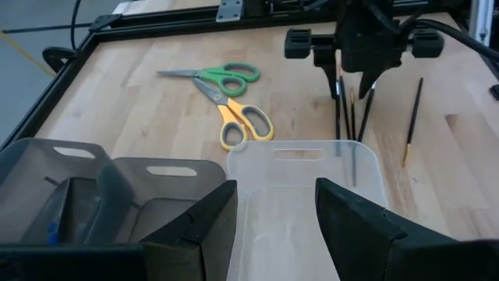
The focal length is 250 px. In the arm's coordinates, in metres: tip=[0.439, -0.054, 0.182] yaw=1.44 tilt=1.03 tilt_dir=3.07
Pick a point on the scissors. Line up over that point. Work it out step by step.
Scissors: at (224, 74)
Spot straight below the gripper: (280, 276)
Error right in the picture ≈ -0.076 m
Error up in the picture ≈ 0.308 m
Picture right, in the arm's axes = (cos(yaw), sin(yaw)) = (cos(1.44), sin(1.44)) = (0.130, 0.991)
Picture up, in the arm's axes = (-sin(yaw), cos(yaw)) = (-0.991, 0.130)
Move = error right * picture right + error up * picture up = -0.076 * (0.130, 0.991) + 0.308 * (-0.991, 0.130) = (-0.315, -0.035) m
Target = tip + move = (0.439, -0.054) + (-0.315, -0.035) = (0.124, -0.089) m
Length of the move = sqrt((-0.315)^2 + (-0.035)^2) = 0.317 m
Lined up already (within 0.02 m)? 0.317 >= 0.02, so no
